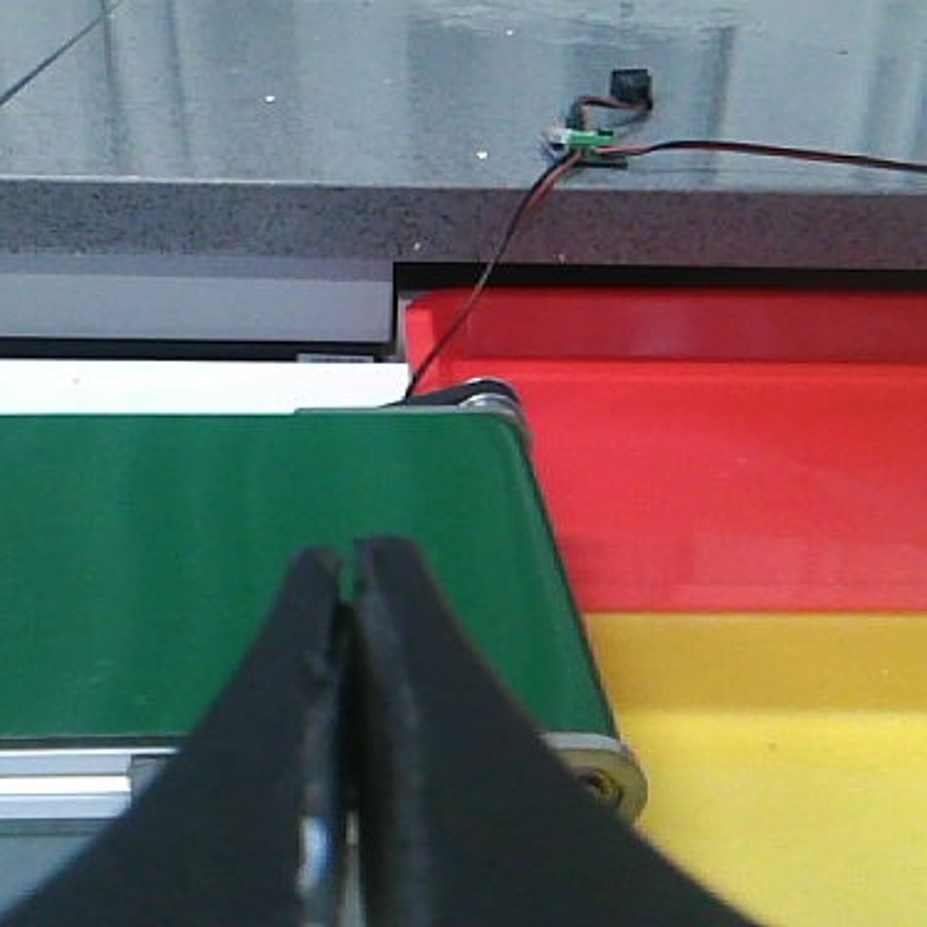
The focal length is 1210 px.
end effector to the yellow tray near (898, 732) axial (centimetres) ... 20.3
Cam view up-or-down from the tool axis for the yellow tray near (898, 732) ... down
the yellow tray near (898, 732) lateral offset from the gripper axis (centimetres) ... right 16.1
